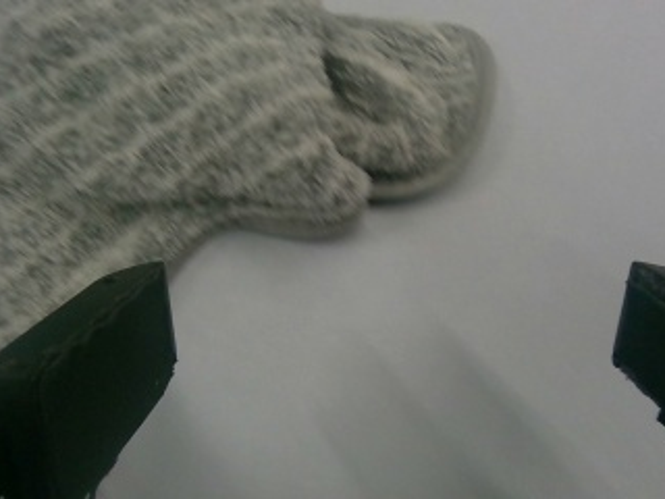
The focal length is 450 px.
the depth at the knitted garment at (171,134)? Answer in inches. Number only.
6.3
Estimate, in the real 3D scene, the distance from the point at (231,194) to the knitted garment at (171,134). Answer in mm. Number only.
30
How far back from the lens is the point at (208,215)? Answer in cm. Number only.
16.5
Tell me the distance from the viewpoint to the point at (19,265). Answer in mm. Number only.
149
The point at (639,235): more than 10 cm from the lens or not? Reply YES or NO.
YES.
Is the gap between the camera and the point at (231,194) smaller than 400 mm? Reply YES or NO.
YES.
